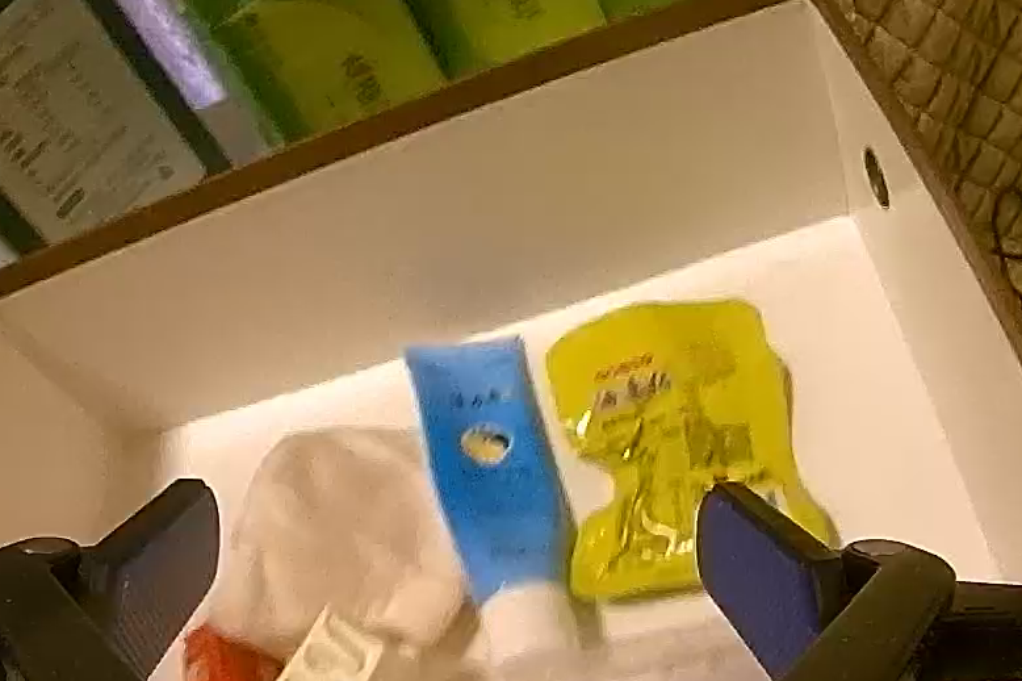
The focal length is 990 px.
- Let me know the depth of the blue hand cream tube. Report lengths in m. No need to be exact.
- 0.34 meters.
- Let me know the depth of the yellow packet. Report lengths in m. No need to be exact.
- 0.32 meters.
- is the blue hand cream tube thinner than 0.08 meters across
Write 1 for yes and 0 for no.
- 1
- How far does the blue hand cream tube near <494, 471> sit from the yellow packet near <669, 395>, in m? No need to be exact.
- 0.07 meters.
